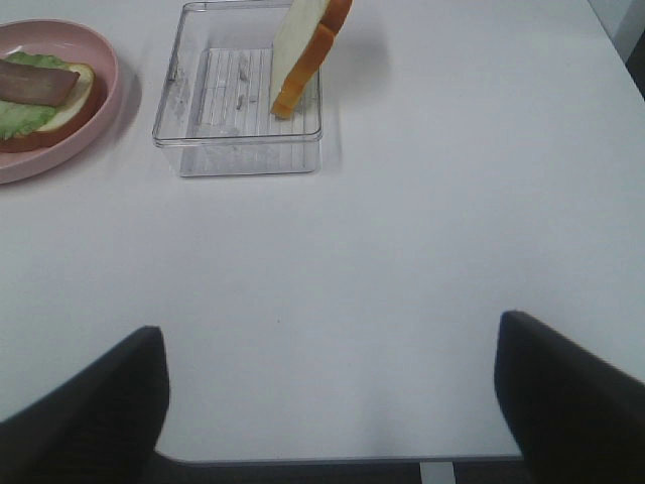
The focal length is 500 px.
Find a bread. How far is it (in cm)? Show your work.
Location: (79, 106)
Endpoints: (26, 150), (95, 74)
Apparent size = √((95 - 26)² + (150 - 74)²) = 103 px
Actual size ≈ 9.4 cm
Depth = focal length · actual size / apparent size = 500 · 9.4 / 103 = 45.6 cm
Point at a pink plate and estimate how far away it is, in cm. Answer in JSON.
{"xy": [75, 42], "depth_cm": 51.3}
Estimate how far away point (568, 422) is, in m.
0.090
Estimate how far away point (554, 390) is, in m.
0.094
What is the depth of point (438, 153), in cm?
44.0
